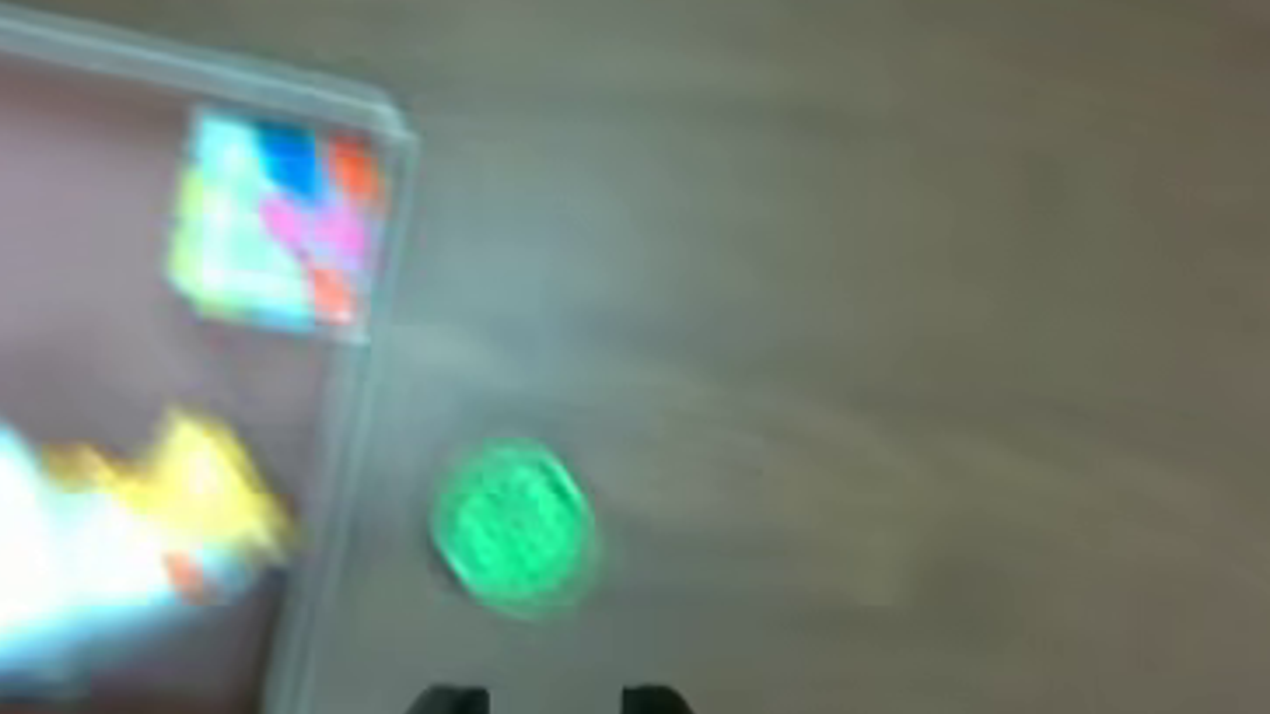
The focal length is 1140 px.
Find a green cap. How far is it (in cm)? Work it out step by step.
Position in the image: (512, 519)
Edge pixels: (435, 528), (593, 528)
Apparent size = 593 − 435 = 158 px
Real size ≈ 5.4 cm
Depth = focal length × real size / apparent size = 1140 × 5.4 / 158 = 39.0 cm
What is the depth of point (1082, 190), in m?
0.46
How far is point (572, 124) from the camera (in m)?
0.43
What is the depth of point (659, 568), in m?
0.42
